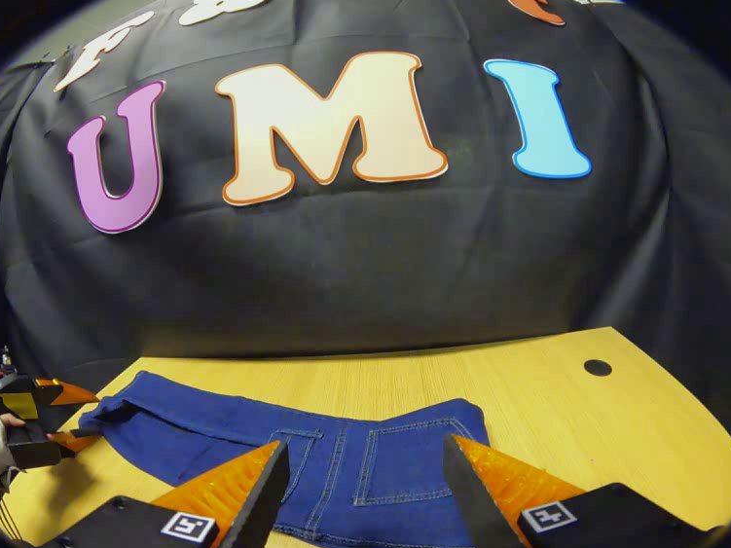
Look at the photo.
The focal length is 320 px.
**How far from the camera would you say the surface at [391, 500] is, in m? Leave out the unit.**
0.215

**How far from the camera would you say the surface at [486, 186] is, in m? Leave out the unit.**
0.491

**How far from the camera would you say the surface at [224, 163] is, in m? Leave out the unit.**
0.471

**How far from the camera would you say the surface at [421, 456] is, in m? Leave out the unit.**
0.273

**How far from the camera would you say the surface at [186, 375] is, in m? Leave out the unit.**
0.553

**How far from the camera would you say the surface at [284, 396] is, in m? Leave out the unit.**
0.479

